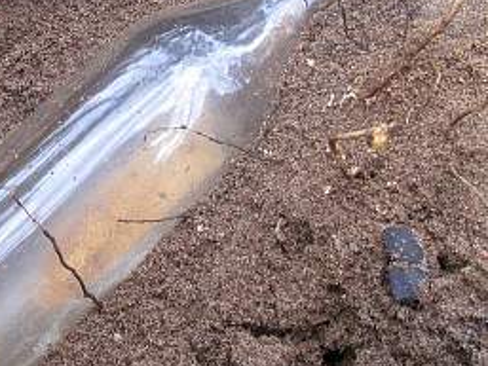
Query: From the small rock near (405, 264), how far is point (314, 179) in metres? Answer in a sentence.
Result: distance from the small rock near (405, 264) to point (314, 179) is roughly 0.048 m
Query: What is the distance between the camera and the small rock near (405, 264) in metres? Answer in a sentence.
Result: The distance between the lens and the small rock near (405, 264) is 0.526 m.
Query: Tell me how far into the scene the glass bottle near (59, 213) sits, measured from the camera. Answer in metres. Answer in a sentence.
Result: The distance from the camera to the glass bottle near (59, 213) is 0.572 m.
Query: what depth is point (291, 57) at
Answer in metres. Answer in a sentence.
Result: The camera sees point (291, 57) at a depth of 0.583 m.
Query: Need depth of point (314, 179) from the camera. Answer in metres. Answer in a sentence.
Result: The distance from the camera to point (314, 179) is 0.550 m.
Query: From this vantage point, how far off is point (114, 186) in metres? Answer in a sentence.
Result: In camera coordinates, point (114, 186) has a depth of 0.571 m.
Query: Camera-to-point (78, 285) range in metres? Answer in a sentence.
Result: The range from the camera to point (78, 285) is 0.559 m.
